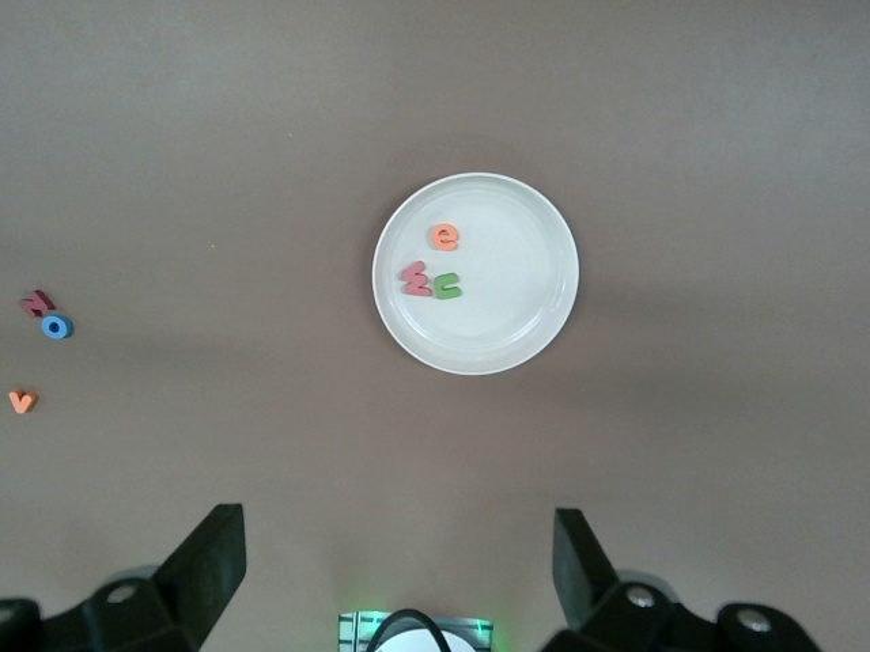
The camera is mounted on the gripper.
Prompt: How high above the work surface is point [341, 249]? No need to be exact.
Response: 0.00 m.

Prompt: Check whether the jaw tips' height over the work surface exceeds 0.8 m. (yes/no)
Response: No.

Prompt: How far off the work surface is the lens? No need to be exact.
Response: 0.52 m.

